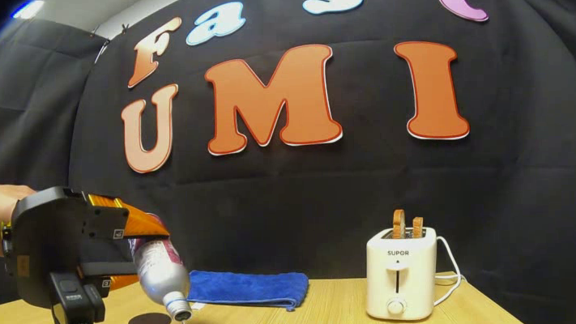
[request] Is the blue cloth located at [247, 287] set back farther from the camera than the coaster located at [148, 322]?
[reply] Yes.
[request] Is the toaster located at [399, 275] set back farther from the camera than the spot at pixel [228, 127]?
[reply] No.
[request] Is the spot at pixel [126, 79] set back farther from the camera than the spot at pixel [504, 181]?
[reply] Yes.
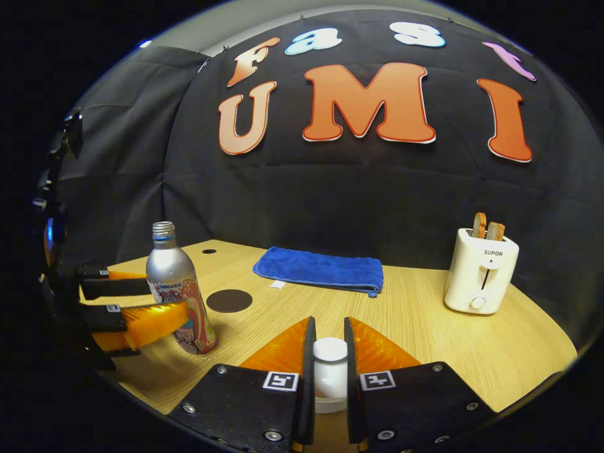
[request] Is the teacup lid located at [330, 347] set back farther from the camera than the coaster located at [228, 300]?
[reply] No.
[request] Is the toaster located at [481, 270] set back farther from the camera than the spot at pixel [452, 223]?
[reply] No.
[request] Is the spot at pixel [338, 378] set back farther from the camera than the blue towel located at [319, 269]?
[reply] No.
